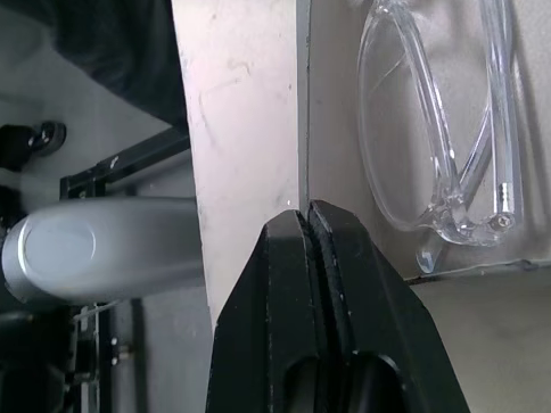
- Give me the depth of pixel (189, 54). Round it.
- 7 in
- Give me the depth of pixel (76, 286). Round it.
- 14 in
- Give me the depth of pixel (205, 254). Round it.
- 6 in
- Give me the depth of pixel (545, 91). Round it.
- 4 in
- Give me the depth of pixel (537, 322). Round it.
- 4 in
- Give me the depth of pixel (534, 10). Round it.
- 5 in
